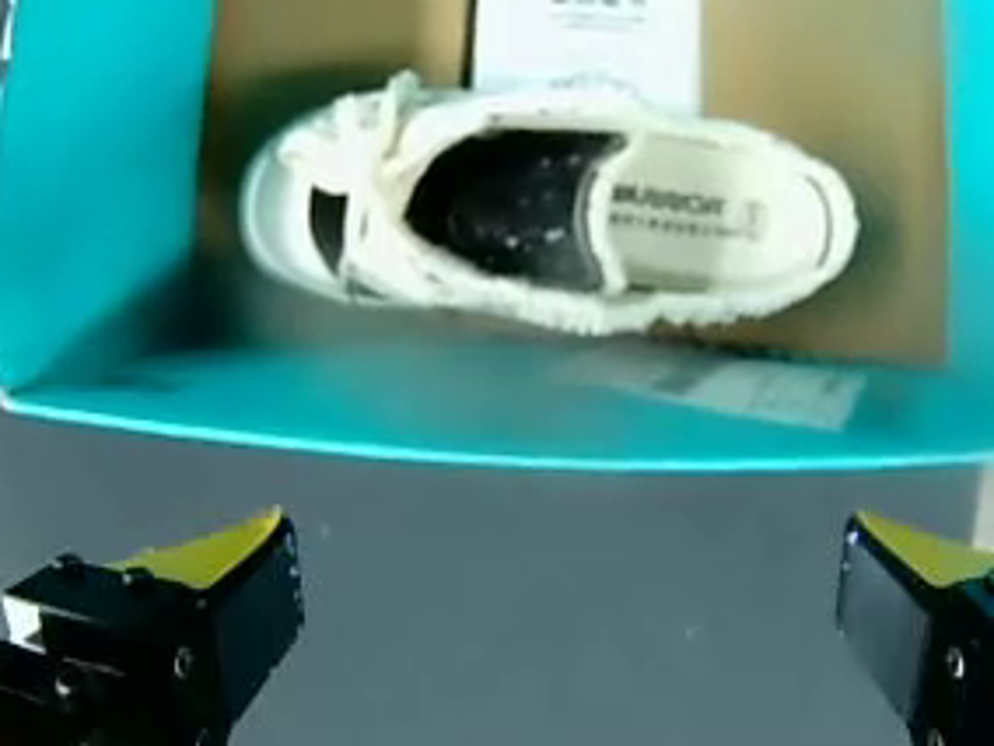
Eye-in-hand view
(1) Could a parallel gripper set to 10cm close around the shoe? Return JSON.
Solution: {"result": true}
(2) how far away is the white paper slip at (561, 8) from the camera in this shot
(in centimetres) Return JSON.
Solution: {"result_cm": 34.6}
